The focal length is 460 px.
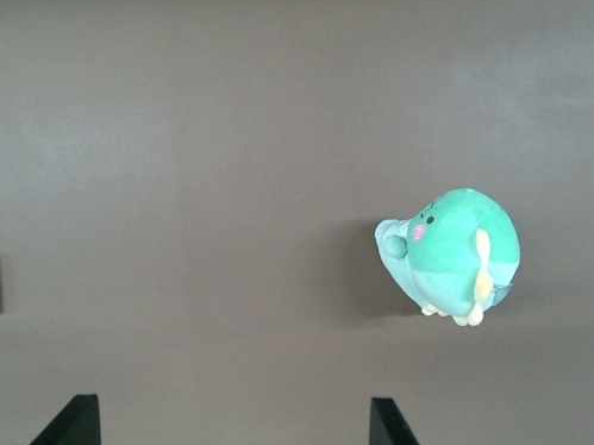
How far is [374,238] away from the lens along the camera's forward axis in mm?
611

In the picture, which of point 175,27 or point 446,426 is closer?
point 175,27

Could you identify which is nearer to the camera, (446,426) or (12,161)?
(12,161)

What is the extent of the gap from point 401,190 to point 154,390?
16.94 inches

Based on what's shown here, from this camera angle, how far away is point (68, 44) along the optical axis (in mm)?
585

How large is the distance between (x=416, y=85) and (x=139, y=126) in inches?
14.15

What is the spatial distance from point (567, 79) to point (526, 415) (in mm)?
447

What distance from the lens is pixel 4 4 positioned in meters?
0.58

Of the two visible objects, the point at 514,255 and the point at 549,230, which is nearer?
the point at 514,255

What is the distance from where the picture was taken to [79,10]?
1.914 feet

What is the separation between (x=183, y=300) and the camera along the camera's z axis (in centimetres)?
60.9

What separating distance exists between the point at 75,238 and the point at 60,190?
0.07m

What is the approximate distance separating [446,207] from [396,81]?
0.22 meters

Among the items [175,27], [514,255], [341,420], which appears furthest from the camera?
[341,420]

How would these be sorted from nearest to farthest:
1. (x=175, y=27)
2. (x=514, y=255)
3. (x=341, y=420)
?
(x=514, y=255)
(x=175, y=27)
(x=341, y=420)

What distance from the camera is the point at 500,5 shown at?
0.60 meters

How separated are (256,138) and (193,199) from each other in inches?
4.50

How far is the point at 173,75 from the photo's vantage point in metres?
0.59

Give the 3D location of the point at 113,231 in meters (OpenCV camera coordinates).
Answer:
(-0.245, 0.012, 0.601)

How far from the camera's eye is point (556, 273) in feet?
2.04

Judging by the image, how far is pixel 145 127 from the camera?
59.4 centimetres

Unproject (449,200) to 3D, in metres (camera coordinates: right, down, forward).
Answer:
(0.148, -0.021, 0.459)

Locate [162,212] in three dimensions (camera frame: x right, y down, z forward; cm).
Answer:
(-17.8, -1.3, 60.1)
